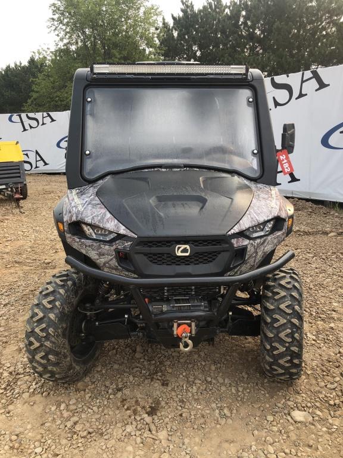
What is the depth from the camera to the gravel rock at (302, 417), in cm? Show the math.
Edge pixels: (290, 416), (311, 416)
Physical size across the view ≈ 14.5 cm
Size in pixels = 311 − 290 = 21 px
Focal length ≈ 380 px
Distance = focal length × physical size ÷ size in pixels = 380 × 14.5 ÷ 21 = 262.4 cm
